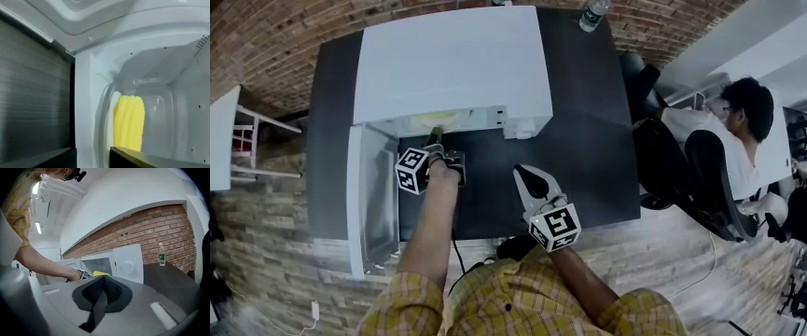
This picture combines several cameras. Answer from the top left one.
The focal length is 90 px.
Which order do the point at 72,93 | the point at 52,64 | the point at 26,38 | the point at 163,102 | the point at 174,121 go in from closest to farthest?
the point at 26,38, the point at 52,64, the point at 72,93, the point at 174,121, the point at 163,102

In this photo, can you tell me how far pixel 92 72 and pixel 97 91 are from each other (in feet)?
0.09

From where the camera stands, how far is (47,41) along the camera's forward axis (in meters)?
0.11

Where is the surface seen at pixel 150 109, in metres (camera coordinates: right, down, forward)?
(0.167, 0.088, 0.310)

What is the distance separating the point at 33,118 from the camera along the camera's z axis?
78 mm

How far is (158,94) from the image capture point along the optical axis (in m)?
0.31

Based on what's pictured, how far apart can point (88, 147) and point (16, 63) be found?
0.431ft

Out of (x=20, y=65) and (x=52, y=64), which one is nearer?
(x=20, y=65)

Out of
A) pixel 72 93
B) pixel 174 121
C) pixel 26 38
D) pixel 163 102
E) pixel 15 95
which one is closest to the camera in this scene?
pixel 15 95

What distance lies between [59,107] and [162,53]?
0.19 metres

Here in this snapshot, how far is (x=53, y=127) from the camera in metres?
0.10

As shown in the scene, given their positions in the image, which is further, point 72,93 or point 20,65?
point 72,93

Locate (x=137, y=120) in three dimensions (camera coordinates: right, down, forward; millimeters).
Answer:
(50, 52, 127)

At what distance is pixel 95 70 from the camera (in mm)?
138

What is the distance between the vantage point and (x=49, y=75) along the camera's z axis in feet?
0.37

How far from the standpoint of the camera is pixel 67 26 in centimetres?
9.6

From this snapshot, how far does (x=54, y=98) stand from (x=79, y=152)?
0.08 meters

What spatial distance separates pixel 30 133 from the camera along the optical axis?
2.74 inches

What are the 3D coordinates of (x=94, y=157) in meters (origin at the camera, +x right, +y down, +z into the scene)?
(-0.012, 0.092, 0.090)

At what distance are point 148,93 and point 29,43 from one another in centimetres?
35.1

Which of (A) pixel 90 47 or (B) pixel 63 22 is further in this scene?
(A) pixel 90 47

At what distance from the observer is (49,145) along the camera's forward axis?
3.32 inches

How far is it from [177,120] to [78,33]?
0.35 meters
